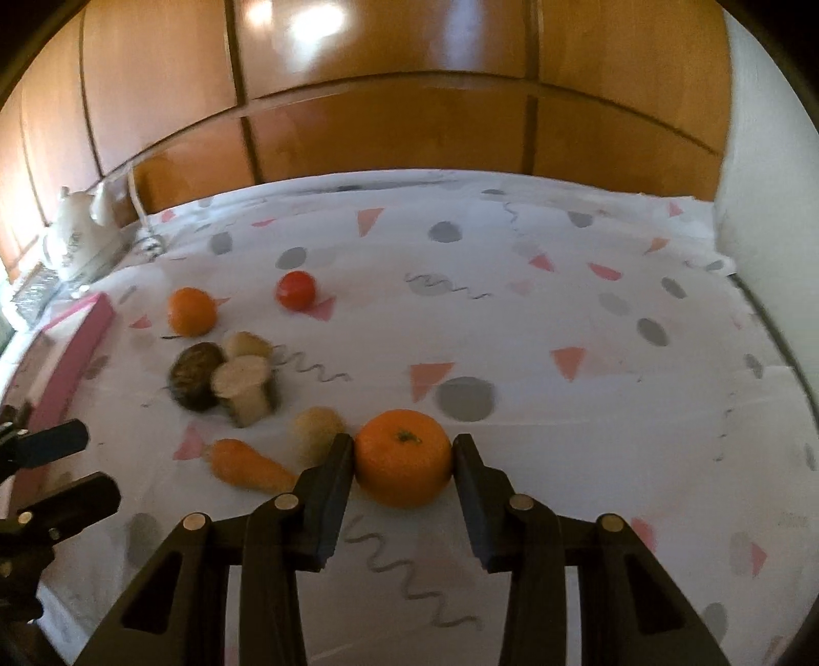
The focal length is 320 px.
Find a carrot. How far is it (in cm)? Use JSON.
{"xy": [240, 465], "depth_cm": 11.9}
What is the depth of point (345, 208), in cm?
27.1
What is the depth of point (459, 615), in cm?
8.6
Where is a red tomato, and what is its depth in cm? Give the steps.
Pixel: (297, 287)
Edges: (287, 309), (305, 272)
Span in the image = √((305 - 287)² + (309 - 272)²) = 41 px
Real span ≈ 2.8 cm
Distance = focal length × real span / span in the image = 320 × 2.8 / 41 = 21.9 cm
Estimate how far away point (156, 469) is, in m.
0.126
